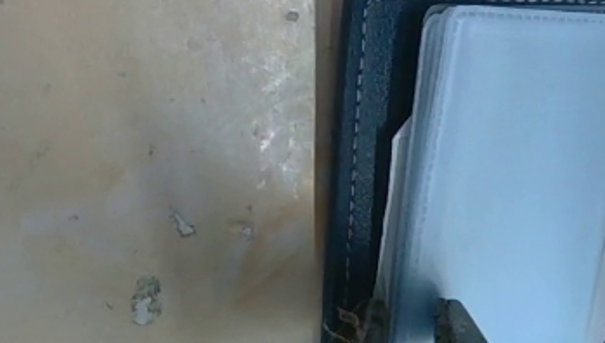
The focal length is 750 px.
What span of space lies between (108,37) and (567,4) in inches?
3.32

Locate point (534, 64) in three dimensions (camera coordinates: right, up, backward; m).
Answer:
(0.045, 0.020, -0.140)

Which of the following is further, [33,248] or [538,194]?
[538,194]

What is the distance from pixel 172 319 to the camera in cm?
13.7

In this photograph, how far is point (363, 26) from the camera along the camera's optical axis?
0.130 meters

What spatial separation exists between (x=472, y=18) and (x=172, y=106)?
0.177 ft

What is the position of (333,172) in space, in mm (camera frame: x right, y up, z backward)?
(6, 0, -139)

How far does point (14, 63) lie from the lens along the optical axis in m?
0.117

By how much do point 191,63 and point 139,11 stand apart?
0.011 metres

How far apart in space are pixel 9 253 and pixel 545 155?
3.91 inches

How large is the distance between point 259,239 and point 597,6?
80 mm

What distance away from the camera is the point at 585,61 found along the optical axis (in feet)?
0.475

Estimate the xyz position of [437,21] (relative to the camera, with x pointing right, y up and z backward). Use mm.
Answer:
(24, 26, -131)

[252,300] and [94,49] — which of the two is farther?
[252,300]

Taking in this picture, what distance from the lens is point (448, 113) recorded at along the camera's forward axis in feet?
0.448

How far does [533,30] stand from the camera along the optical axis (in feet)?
0.452

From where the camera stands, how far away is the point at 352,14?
0.129m

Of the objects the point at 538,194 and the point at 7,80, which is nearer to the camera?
the point at 7,80

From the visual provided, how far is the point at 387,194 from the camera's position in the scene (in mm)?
140

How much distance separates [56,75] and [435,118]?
6.3cm

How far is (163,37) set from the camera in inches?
4.86
